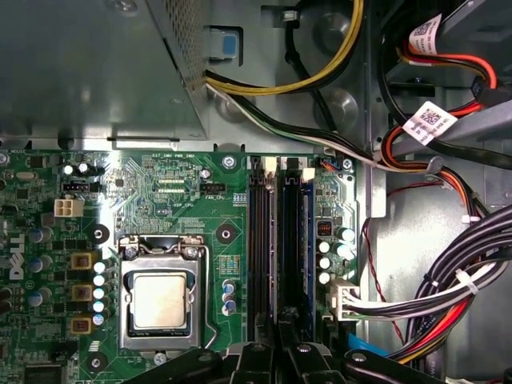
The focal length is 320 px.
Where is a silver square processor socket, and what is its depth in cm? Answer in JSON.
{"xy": [158, 292], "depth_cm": 18.2}
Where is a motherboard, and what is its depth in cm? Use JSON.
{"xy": [141, 258], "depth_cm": 18.4}
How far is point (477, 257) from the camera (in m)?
0.145
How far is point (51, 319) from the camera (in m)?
0.184
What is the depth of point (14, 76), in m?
0.101
